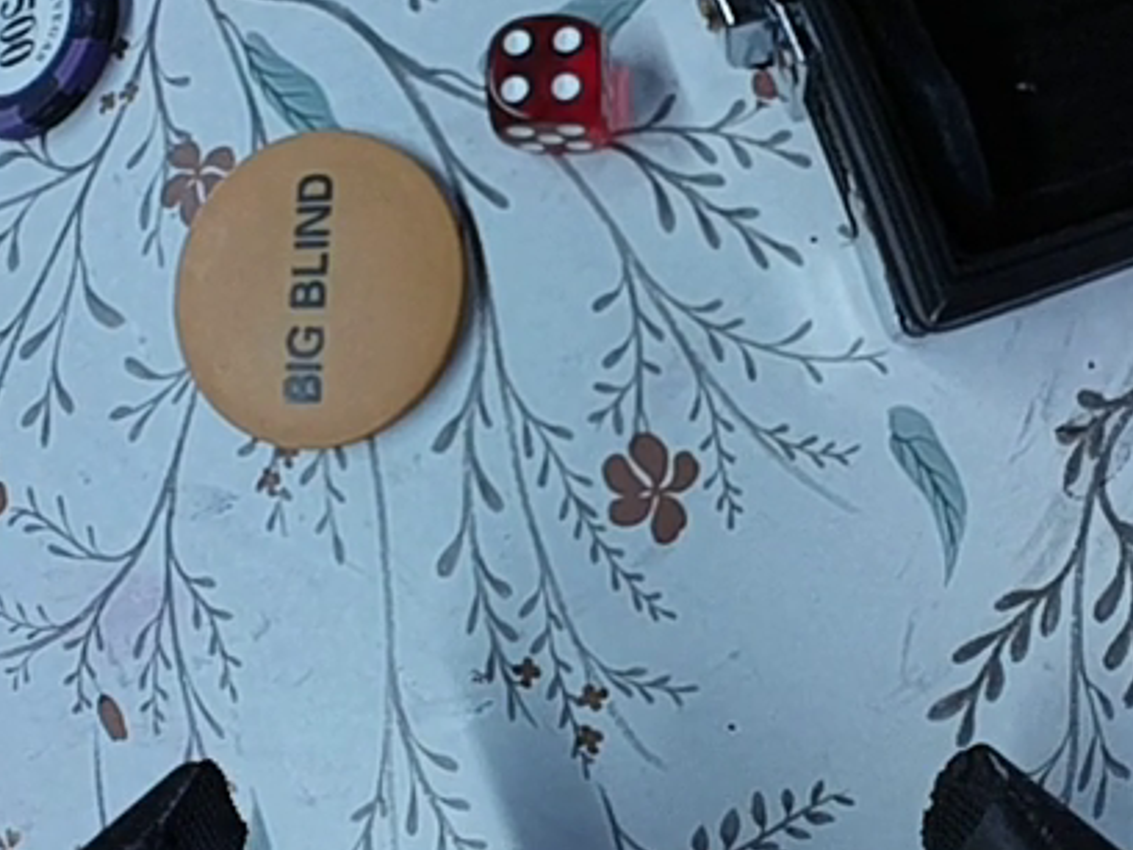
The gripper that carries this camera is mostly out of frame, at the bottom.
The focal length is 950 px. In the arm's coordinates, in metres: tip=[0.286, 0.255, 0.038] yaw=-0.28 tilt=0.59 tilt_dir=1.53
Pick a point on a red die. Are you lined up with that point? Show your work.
Red die: pixel (552, 87)
Spot straight below the gripper: (620, 732)
Error right in the picture ≈ -0.005 m
Error up in the picture ≈ 0.088 m
Picture right, in the arm's axes = (cos(yaw), sin(yaw)) = (cos(-0.28), sin(-0.28)) = (0.961, -0.276)
Picture up, in the arm's axes = (-sin(yaw), cos(yaw)) = (0.276, 0.961)
Move = error right × picture right + error up × picture up = -0.005 × (0.961, -0.276) + 0.088 × (0.276, 0.961) = (0.019, 0.086) m
Target = tip + move = (0.286, 0.255) + (0.019, 0.086) = (0.305, 0.341) m
Length of the move = √(0.019² + 0.086²) = 0.088 m
Lined up (within 0.02 m)? 0.088 ≥ 0.02, so no
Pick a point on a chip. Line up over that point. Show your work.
Chip: pixel (34, 34)
Spot straight below the gripper: (620, 732)
Error right in the picture ≈ -0.104 m
Error up in the picture ≈ 0.117 m
Picture right, in the arm's axes = (cos(yaw), sin(yaw)) = (cos(-0.28), sin(-0.28)) = (0.961, -0.276)
Picture up, in the arm's axes = (-sin(yaw), cos(yaw)) = (0.276, 0.961)
Move = error right × picture right + error up × picture up = -0.104 × (0.961, -0.276) + 0.117 × (0.276, 0.961) = (-0.068, 0.141) m
Target = tip + move = (0.286, 0.255) + (-0.068, 0.141) = (0.218, 0.396) m
Length of the move = √((-0.068)² + 0.141²) = 0.157 m
Lined up before the move (within 0.02 m)? 0.157 ≥ 0.02, so no
